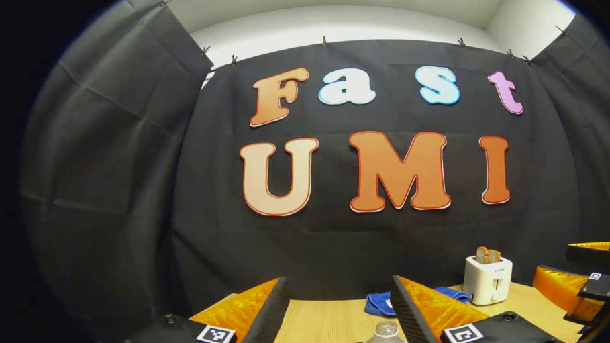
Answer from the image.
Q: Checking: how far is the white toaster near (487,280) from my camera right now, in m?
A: Maybe 0.373 metres.
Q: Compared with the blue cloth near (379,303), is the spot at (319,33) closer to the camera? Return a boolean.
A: false
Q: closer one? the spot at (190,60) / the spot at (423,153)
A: It looks like the spot at (423,153) is nearer.
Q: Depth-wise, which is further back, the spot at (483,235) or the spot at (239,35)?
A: The spot at (239,35) is the more distant one.
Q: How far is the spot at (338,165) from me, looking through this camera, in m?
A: The spot at (338,165) sits about 0.751 metres away.
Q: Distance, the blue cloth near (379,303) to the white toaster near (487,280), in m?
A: Roughly 0.362 metres.
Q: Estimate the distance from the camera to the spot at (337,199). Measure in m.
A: Somewhere near 0.718 metres.
